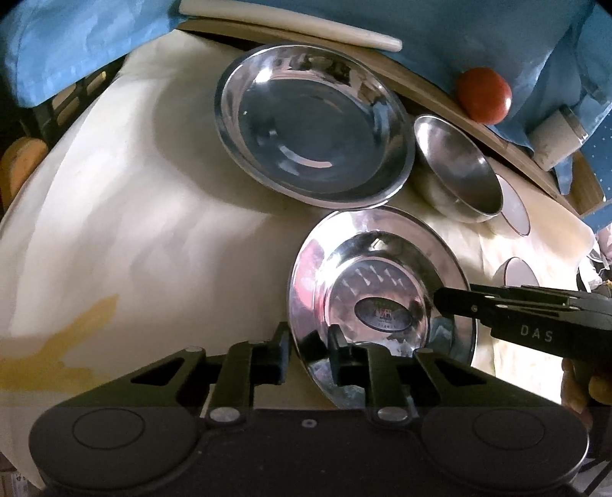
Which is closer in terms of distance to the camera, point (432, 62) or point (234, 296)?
point (234, 296)

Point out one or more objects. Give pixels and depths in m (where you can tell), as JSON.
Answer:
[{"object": "cup", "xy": [558, 142]}, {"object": "oval sticker", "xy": [384, 315], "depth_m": 0.193}, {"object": "large steel plate", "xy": [313, 125], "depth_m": 0.240}, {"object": "steel bowl", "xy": [459, 172], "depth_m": 0.289}]

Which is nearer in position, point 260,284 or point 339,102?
point 260,284

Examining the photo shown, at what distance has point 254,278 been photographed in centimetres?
18.1

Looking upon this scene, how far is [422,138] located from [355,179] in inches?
4.06

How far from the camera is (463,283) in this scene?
20.9 centimetres

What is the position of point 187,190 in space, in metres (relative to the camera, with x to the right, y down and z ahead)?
(-0.088, -0.043, 0.186)

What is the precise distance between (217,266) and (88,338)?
0.09 meters

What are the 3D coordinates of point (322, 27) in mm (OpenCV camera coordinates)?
(9, -223, 228)

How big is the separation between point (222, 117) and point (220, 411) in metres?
0.18

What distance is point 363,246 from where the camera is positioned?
200 millimetres

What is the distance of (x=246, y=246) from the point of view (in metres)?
0.19

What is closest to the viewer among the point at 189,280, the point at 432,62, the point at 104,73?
the point at 189,280

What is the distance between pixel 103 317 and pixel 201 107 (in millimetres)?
188

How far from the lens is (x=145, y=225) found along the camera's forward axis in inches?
6.50

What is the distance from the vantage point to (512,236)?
0.29 meters

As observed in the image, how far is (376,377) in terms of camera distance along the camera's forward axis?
0.08 meters

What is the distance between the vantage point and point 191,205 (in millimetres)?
184
